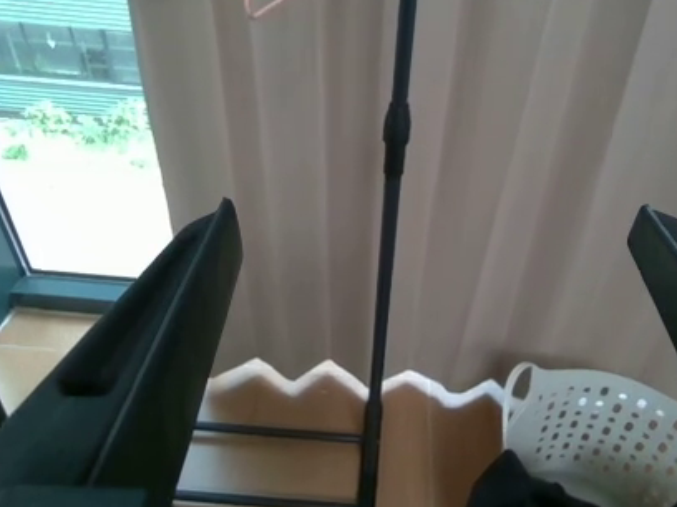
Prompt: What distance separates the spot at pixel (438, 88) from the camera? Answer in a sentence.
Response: From the lens, the spot at pixel (438, 88) is about 36in away.

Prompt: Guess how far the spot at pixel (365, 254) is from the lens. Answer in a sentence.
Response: Seen from the camera, the spot at pixel (365, 254) lies at a depth of 45in.

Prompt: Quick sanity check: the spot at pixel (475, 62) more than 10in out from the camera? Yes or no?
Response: yes

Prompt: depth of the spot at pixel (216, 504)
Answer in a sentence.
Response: The spot at pixel (216, 504) appears at a camera distance of 47in.

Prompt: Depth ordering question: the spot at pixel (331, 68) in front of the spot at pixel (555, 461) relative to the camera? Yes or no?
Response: yes

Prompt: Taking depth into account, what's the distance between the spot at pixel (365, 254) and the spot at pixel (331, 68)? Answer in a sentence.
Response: The 3D distance between the spot at pixel (365, 254) and the spot at pixel (331, 68) comes to 15in.

